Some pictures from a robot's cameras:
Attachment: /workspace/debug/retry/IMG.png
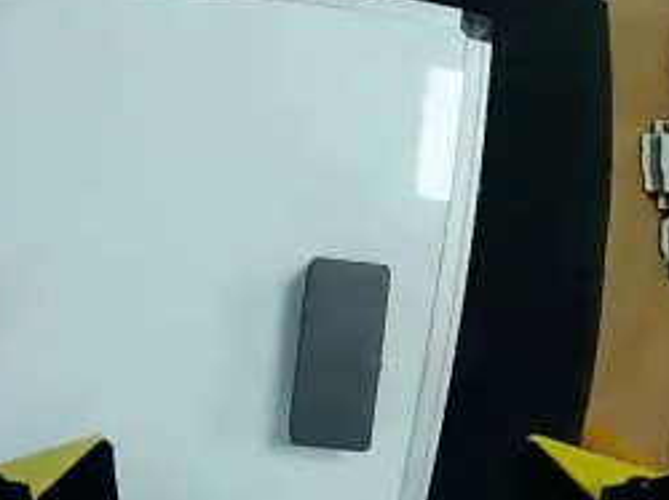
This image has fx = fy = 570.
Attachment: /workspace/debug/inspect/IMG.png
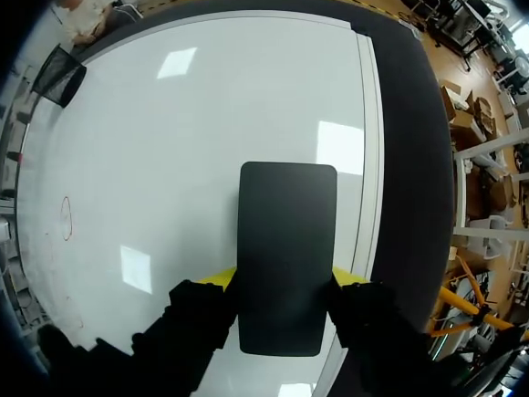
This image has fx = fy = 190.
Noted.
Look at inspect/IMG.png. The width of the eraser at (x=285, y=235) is 0.046 meters.
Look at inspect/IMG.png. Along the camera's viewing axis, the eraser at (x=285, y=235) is 0.088 meters out.
